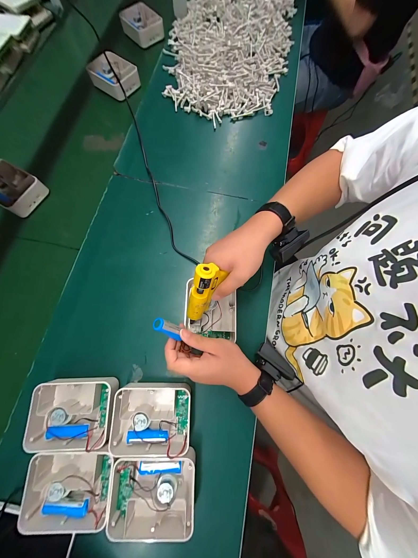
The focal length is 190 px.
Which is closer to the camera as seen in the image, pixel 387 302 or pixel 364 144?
pixel 387 302

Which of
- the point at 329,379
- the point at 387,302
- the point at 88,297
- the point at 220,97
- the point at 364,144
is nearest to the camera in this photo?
the point at 387,302

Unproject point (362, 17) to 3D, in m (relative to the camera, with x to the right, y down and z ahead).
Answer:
(0.490, -0.835, 0.617)

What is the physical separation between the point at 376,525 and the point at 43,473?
47.2 centimetres

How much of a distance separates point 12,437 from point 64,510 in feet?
0.48

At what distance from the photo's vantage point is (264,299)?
41.8 centimetres

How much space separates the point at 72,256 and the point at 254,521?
80.1 centimetres

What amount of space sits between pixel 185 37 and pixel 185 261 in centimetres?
76.9

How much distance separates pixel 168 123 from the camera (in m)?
0.55

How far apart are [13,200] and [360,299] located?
2.377 feet

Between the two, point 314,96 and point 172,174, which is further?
point 314,96

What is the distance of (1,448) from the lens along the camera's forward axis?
1.100ft

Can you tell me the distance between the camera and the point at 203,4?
66.6 centimetres

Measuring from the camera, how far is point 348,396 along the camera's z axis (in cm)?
22.5

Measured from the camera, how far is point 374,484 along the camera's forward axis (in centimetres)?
25.2

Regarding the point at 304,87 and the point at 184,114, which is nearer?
the point at 184,114

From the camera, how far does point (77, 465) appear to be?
330 mm

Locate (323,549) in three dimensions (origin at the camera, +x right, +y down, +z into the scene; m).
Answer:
(0.524, 1.233, 0.880)

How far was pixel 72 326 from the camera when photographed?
39.6 centimetres

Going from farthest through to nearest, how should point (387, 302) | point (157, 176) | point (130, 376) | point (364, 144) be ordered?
1. point (157, 176)
2. point (130, 376)
3. point (364, 144)
4. point (387, 302)

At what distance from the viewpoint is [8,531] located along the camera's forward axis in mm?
294

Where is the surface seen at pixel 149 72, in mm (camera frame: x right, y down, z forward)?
(-234, -805, 756)

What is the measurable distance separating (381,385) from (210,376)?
0.21m
